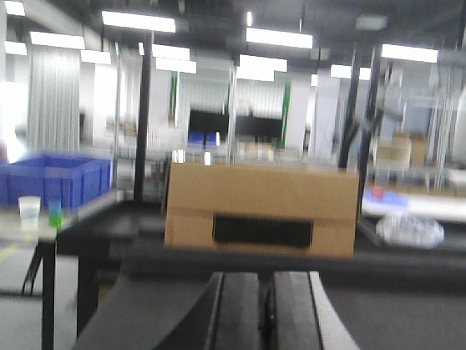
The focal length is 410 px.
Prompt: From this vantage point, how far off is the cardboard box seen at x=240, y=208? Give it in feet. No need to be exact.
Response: 3 ft

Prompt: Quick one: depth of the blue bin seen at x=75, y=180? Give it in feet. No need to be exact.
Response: 5 ft

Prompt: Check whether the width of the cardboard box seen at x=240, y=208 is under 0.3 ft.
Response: nope

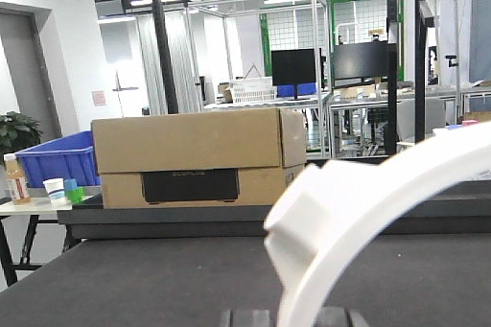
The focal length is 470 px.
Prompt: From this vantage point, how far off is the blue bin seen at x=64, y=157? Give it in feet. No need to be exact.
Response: 6 ft

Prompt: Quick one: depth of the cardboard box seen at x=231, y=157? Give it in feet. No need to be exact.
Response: 3 ft

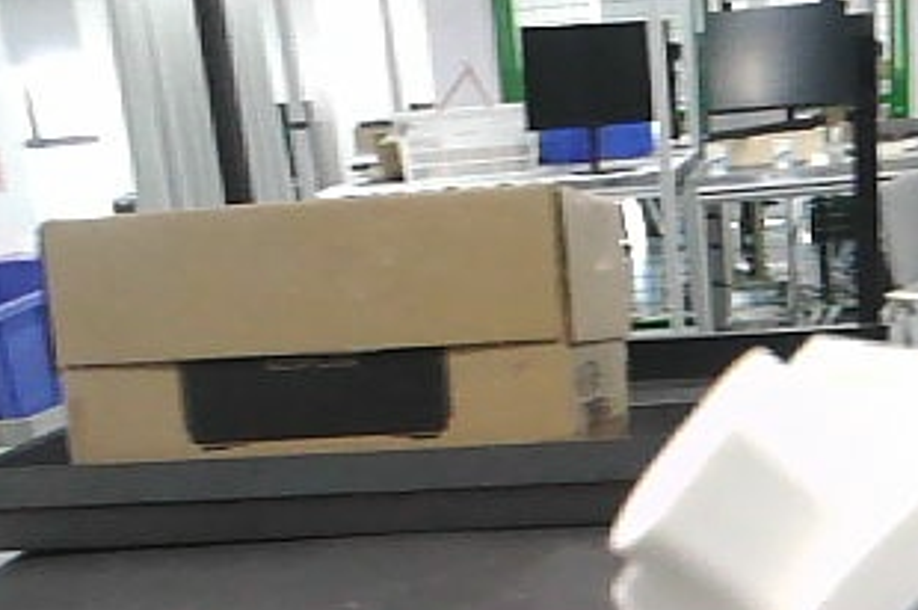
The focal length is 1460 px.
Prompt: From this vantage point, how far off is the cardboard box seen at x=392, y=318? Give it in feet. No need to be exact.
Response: 4 ft

